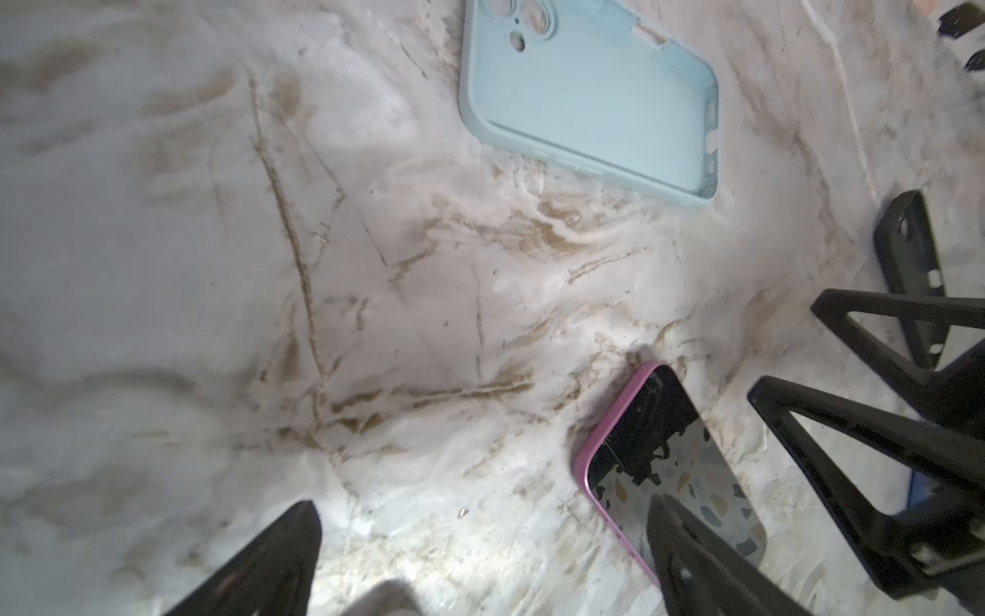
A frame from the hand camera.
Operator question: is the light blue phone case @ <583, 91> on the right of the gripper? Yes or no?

Yes.

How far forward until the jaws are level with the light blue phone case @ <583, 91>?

12.9 cm.

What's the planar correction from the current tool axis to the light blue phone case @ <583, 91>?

Right by 4.8 cm; up by 10.6 cm.

